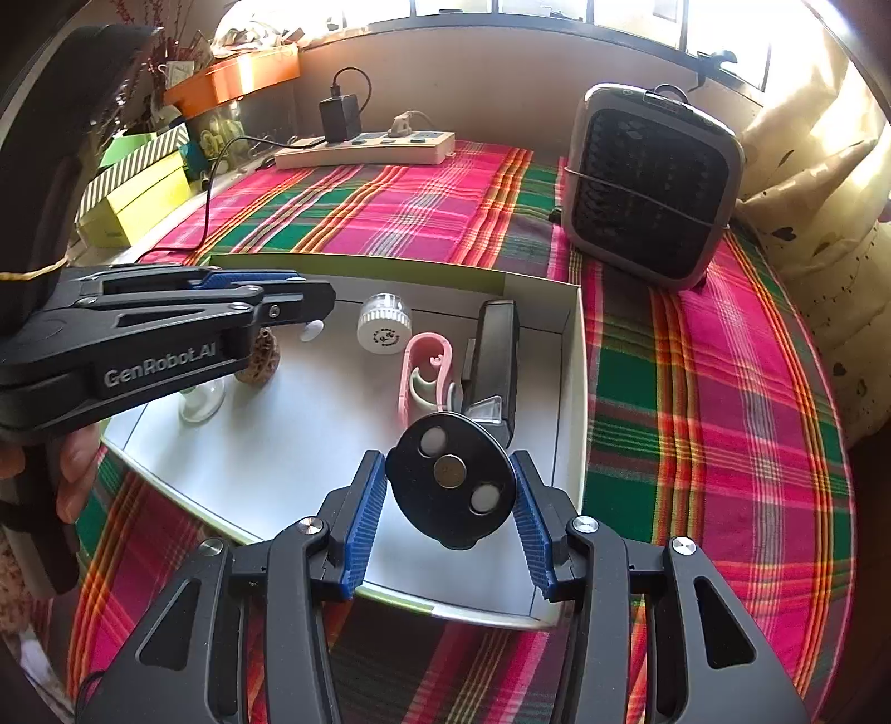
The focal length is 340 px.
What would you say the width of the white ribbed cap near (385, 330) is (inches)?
The white ribbed cap near (385, 330): about 1.0 inches.
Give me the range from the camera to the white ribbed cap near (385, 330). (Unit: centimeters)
Close to 16.0 centimeters.
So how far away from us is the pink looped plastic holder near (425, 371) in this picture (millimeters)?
154 millimeters from the camera.
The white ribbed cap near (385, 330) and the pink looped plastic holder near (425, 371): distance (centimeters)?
Somewhere around 2.8 centimeters.
